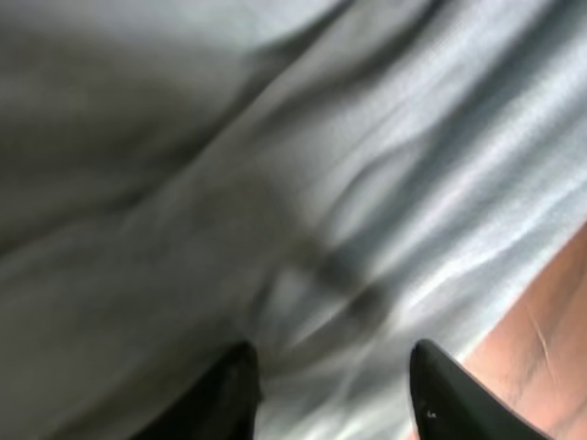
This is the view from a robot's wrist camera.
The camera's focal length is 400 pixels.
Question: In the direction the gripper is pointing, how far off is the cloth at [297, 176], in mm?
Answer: 21 millimetres

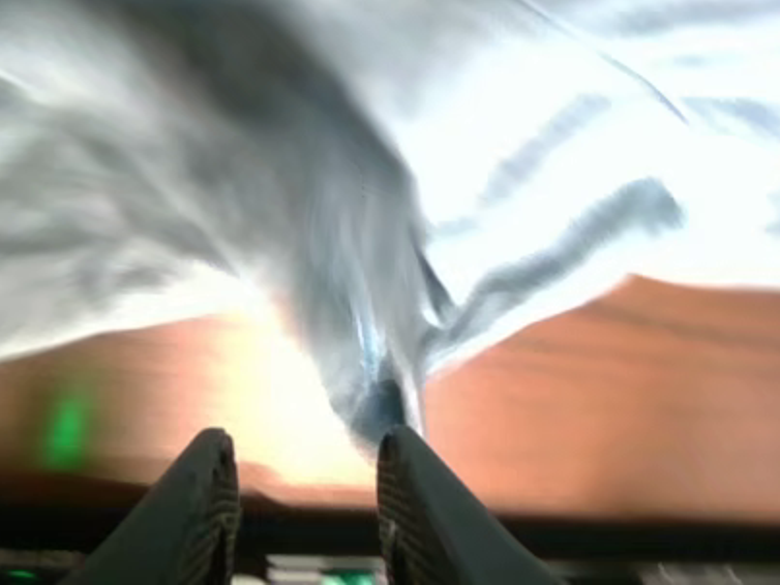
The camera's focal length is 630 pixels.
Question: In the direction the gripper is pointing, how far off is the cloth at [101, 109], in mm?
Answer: 60 millimetres

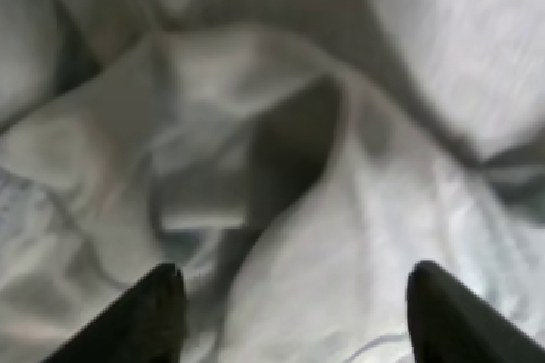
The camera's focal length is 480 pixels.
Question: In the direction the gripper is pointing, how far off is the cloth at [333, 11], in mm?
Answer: 74 millimetres

